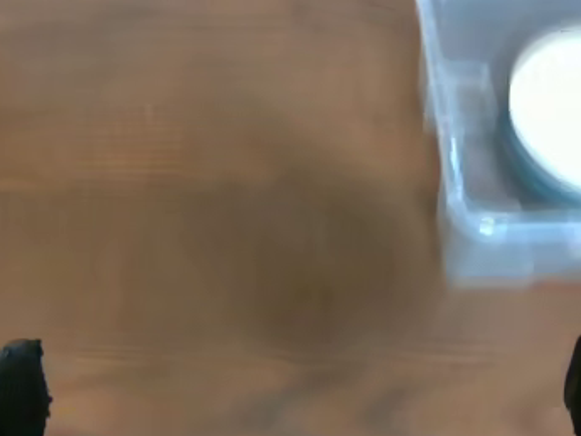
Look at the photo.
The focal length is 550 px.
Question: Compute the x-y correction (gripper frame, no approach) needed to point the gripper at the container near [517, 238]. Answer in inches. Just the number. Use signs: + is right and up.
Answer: [+5.7, -4.9]

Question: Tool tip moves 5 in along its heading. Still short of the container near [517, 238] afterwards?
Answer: yes

